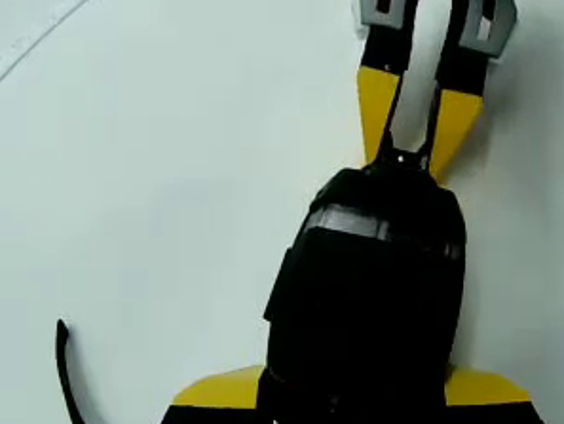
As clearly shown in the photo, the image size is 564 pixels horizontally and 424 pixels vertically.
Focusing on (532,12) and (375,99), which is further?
(532,12)

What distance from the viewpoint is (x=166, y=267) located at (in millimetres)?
197

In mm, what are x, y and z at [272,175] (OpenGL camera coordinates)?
(-5, 19, -216)

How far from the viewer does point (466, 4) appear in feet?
0.562

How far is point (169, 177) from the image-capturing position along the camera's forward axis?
22.7 centimetres

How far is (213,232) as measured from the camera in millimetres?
203

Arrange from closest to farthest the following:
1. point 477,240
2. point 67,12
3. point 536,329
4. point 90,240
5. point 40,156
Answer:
point 536,329
point 477,240
point 90,240
point 40,156
point 67,12

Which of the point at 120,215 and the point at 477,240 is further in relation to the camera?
the point at 120,215

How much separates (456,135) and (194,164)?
14.5 cm

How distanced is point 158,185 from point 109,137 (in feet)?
0.214

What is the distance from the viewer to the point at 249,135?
0.234 meters

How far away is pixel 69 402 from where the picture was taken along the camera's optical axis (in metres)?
0.164

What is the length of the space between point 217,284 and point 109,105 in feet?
0.556

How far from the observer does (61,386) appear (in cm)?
17.0

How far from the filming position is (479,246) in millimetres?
174

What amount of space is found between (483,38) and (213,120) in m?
0.164

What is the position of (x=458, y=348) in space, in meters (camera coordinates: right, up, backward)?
(0.072, -0.060, -0.153)

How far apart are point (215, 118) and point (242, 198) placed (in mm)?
65

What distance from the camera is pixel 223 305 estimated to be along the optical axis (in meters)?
0.182

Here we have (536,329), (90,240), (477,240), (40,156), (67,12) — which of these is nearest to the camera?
(536,329)

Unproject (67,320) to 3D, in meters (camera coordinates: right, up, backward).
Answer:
(-0.117, -0.059, -0.189)

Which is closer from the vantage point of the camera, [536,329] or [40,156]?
[536,329]

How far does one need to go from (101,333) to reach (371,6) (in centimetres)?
21.0
